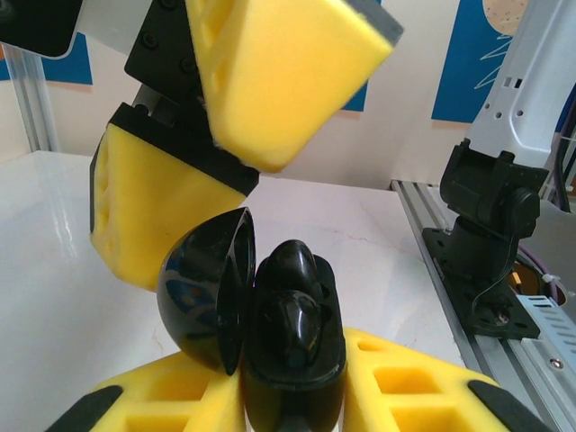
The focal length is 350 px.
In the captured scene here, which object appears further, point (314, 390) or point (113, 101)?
point (113, 101)

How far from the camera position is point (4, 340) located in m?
0.285

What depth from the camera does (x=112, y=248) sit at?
0.103 meters

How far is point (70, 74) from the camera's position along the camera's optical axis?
2.255 ft

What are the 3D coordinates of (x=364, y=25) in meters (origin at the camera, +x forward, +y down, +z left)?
(0.070, -0.037, -0.015)

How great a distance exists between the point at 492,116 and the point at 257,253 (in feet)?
0.942

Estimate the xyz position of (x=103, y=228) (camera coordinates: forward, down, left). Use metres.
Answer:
(0.113, 0.005, 0.060)

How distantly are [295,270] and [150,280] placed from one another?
0.045 m

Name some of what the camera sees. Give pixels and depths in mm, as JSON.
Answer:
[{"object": "black earbud", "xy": [290, 265], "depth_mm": 83}, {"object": "glossy black charging case", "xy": [292, 369], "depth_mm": 65}]

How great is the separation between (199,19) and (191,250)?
4.9cm

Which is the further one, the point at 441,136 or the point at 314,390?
the point at 441,136

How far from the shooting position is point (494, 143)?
33.1cm

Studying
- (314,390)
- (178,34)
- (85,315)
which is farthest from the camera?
(85,315)

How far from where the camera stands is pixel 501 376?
0.291 metres

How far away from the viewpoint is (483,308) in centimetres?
35.1

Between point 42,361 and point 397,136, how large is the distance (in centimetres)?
61.9

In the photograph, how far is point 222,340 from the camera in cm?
6.4

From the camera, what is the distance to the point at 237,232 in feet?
0.258
